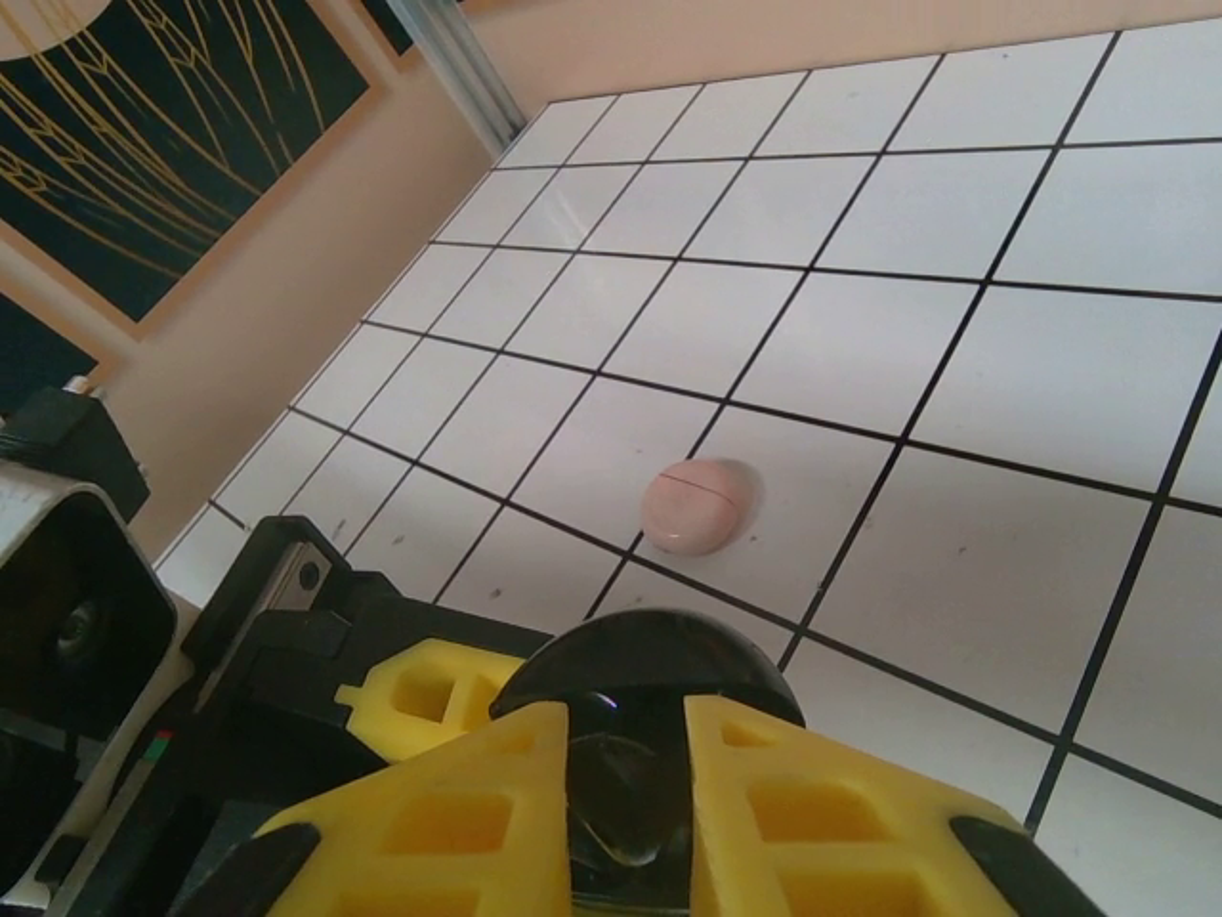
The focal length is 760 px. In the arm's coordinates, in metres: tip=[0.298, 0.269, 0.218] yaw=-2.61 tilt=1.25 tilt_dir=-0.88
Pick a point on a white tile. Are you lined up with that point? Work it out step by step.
White tile: pixel (978, 581)
Spot straight below the gripper: (676, 784)
Error right in the image ≈ 0.056 m
Error up in the image ≈ 0.125 m
Image right, in the arm's axes = (cos(yaw), sin(yaw)) = (cos(-2.61), sin(-2.61)) = (-0.862, -0.507)
Image up, in the arm's axes = (-sin(yaw), cos(yaw)) = (0.507, -0.862)
Move = error right × image right + error up × image up = 0.056 × (-0.862, -0.507) + 0.125 × (0.507, -0.862) = (0.015, -0.136) m
New position = tip + move = (0.298, 0.269) + (0.015, -0.136) = (0.313, 0.133) m
Distance to move = √(0.015² + (-0.136)²) = 0.137 m
Lined up (within 0.02 m)? 0.137 ≥ 0.02, so no
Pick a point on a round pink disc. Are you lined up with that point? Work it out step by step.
Round pink disc: pixel (694, 505)
Spot straight below the gripper: (676, 784)
Error right in the image ≈ -0.047 m (measured in the arm's xy plane; from this camera angle, the point appears right of the landing spot)
Error up in the image ≈ 0.188 m
Image right, in the arm's axes = (cos(yaw), sin(yaw)) = (cos(-2.61), sin(-2.61)) = (-0.862, -0.507)
Image up, in the arm's axes = (-sin(yaw), cos(yaw)) = (0.507, -0.862)
Move = error right × image right + error up × image up = -0.047 × (-0.862, -0.507) + 0.188 × (0.507, -0.862) = (0.136, -0.138) m
New position = tip + move = (0.298, 0.269) + (0.136, -0.138) = (0.434, 0.131) m
Distance to move = √(0.136² + (-0.138)²) = 0.194 m
Lined up (within 0.02 m)? 0.194 ≥ 0.02, so no
